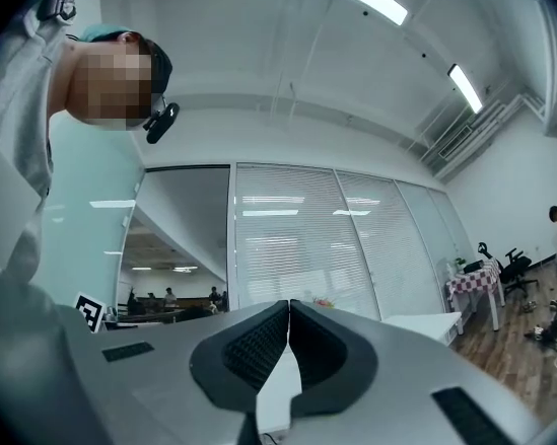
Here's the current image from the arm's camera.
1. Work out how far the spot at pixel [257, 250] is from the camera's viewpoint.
Depth: 1.11 m.
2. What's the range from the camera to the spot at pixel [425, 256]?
I'd say 1.38 m.
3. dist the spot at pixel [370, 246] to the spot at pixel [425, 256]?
About 0.96 m apart.
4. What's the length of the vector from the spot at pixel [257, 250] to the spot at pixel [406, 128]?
My estimate is 3.42 m.
